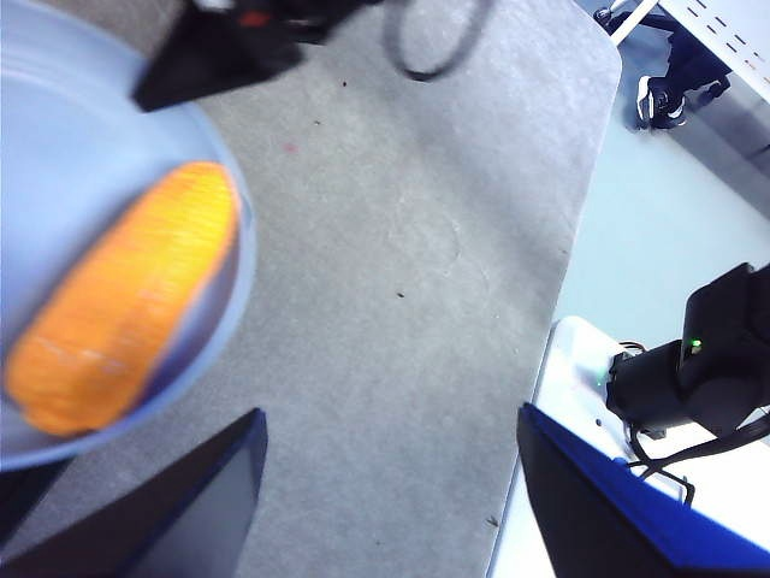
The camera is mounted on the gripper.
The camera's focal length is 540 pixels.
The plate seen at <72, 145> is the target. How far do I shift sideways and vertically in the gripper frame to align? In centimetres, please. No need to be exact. Left: 18 centimetres and up: 4 centimetres
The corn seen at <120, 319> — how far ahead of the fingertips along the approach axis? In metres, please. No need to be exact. 0.12 metres
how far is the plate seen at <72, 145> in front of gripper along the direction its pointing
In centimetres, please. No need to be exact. 20 centimetres
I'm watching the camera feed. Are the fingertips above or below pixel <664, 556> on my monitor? Above
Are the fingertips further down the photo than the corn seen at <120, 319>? Yes
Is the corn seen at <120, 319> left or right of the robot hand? Left
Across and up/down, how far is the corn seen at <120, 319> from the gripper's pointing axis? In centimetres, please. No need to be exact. Left: 12 centimetres and down: 3 centimetres
